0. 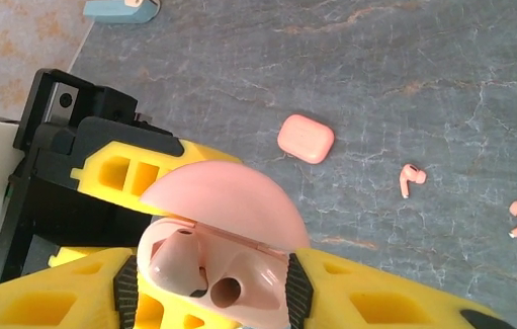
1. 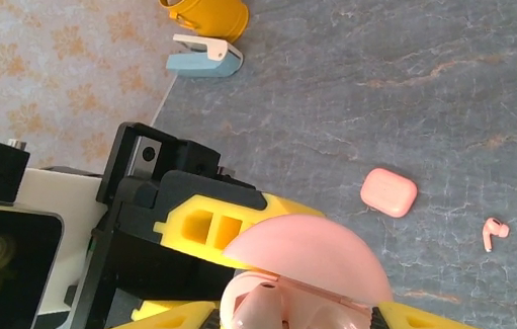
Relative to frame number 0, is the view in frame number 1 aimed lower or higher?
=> higher
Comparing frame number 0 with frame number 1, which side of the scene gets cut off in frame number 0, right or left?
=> left
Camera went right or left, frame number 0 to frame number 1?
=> left
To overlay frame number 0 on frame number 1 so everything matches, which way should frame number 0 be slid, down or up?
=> down
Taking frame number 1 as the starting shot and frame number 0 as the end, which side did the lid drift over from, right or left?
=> right
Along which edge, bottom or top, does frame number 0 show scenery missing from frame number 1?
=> bottom
